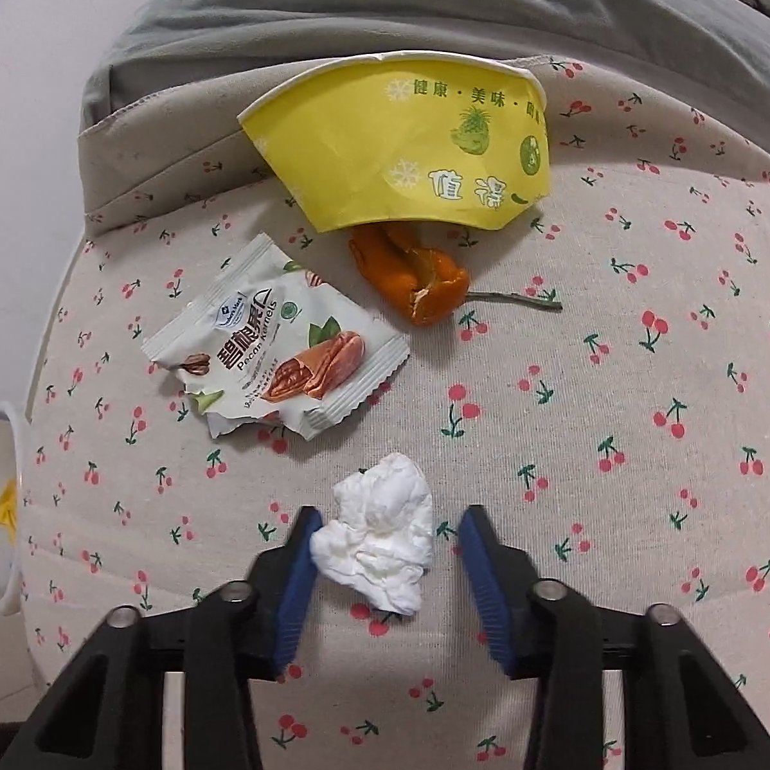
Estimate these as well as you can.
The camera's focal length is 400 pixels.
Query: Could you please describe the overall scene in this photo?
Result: Several discarded-looking items lie on a pale fabric surface with a printed pattern, including a yellow paper container, a snack packet, a piece of orange peel and a crumpled white tissue. A dark gripper with blue pads reaches in from the bottom of the view, and grey fabric is visible along the top.
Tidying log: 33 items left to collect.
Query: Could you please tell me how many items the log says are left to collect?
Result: The log says 33 items are left to collect.
Query: Not the length, the width: how wide is the crumpled white tissue at (378, 543)? [mm] Format: JSON
Result: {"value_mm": 30}
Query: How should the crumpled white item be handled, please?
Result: Please grip it gently, as it looks soft and could tear.
Query: How far is the crumpled white tissue at (378, 543) from where the picture was taken? [mm] Format: JSON
Result: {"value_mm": 110}
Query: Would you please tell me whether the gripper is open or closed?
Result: The gripper is open.
